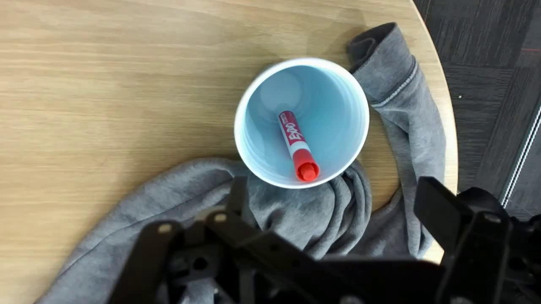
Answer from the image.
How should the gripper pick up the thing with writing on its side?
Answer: Reach in from above and pinch gently.
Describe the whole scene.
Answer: A round container with a pale blue inside sits on a light wooden table, holding a red and white marker. A grey cloth or garment is bunched around it, and a black gripper reaches in from the bottom of the view. Dark flooring shows past the table's curved edge on the right.
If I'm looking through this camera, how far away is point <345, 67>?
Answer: 328 mm
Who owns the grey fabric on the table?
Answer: I can't tell from the photo who owns it.
